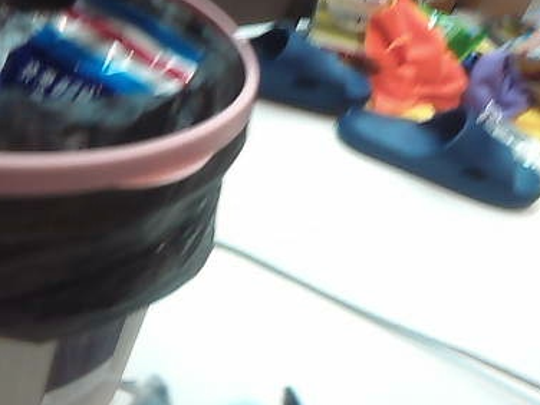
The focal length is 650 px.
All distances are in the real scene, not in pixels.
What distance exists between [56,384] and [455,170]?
58.8cm

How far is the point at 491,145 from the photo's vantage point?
0.822 meters

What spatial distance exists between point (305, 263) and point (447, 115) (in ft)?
1.113

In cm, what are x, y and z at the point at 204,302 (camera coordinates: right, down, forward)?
(-5.7, 8.7, 57.8)

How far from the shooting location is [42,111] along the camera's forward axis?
247mm

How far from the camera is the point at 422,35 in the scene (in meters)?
0.945

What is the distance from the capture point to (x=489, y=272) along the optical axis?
2.368ft

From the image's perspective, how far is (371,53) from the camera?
0.935 metres

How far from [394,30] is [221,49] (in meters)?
0.638

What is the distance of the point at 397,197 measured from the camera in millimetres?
784

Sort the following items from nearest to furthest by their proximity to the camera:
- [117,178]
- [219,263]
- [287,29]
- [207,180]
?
[117,178] < [207,180] < [219,263] < [287,29]

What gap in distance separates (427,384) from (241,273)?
0.190 metres

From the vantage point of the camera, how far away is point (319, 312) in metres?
0.606

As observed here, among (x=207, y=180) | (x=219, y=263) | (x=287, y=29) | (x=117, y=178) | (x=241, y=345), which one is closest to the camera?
(x=117, y=178)

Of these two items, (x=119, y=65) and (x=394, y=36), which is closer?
(x=119, y=65)

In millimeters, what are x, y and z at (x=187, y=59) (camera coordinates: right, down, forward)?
(-41, -71, 320)

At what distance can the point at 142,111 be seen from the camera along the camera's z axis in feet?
0.871

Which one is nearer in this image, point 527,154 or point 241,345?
point 241,345

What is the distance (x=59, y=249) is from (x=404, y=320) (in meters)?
0.430

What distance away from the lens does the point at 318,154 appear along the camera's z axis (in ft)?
2.661

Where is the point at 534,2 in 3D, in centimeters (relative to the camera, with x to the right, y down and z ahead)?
(66.9, -50.6, 160.5)

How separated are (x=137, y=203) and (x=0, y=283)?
6.4 centimetres
